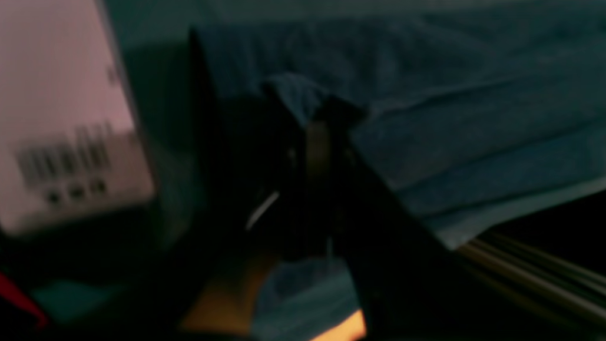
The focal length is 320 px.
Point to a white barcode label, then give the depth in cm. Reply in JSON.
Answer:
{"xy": [43, 83], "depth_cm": 9.9}

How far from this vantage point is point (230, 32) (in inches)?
5.20

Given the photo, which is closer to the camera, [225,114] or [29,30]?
[29,30]

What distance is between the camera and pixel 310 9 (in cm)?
14.3

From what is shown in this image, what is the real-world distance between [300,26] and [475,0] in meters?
0.111

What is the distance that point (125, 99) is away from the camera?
11.1cm

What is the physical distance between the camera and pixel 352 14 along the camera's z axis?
0.150 metres

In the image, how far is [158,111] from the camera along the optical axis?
0.130 metres

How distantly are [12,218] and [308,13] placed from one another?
0.134 m

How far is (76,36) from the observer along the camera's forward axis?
0.100 m

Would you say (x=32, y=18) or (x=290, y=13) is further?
(x=290, y=13)

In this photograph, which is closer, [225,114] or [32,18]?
[32,18]

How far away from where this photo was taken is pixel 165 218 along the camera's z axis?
0.463 feet

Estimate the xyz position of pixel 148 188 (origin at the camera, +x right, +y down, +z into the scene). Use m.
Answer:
(-0.057, 0.006, 0.120)

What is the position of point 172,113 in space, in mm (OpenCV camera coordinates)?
(-53, -23, 132)

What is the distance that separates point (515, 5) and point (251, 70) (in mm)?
173

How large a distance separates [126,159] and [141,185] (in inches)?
0.43

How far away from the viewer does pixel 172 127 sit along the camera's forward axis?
0.133 meters
